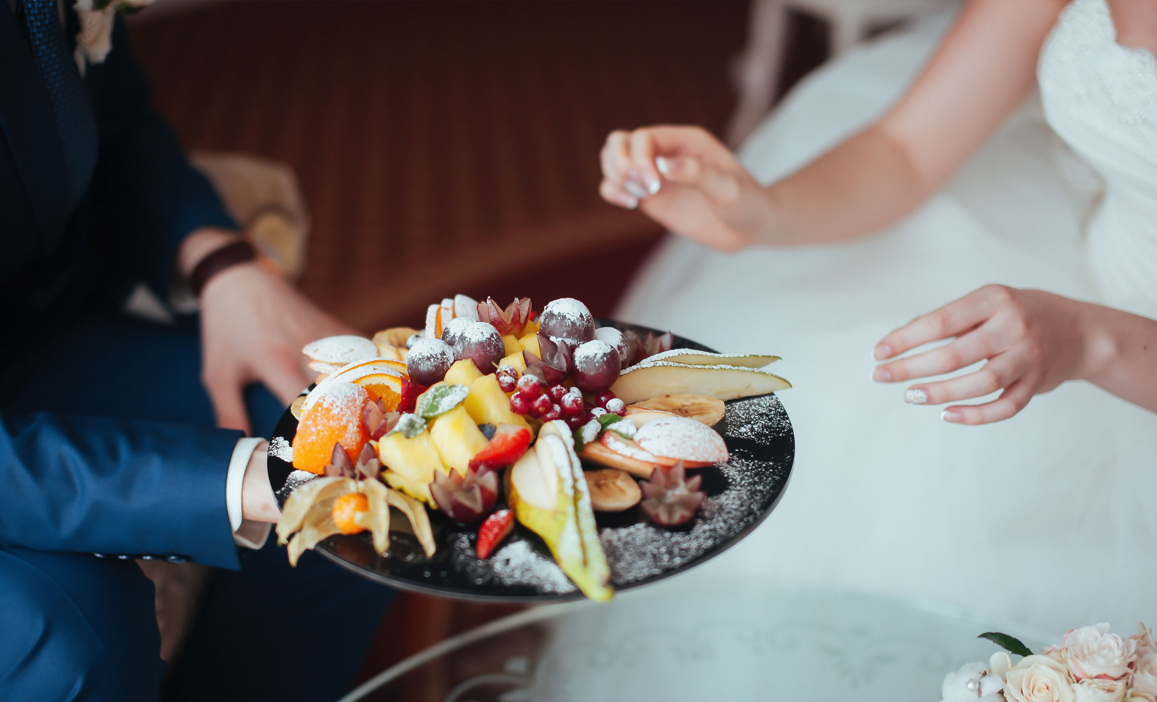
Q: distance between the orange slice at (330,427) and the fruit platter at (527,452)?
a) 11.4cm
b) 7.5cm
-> a
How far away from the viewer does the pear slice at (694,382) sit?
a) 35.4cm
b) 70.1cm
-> b
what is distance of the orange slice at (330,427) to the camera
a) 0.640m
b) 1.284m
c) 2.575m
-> a
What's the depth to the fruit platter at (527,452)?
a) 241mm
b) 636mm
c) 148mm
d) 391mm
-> b
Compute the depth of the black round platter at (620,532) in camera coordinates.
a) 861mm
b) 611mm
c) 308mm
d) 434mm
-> b
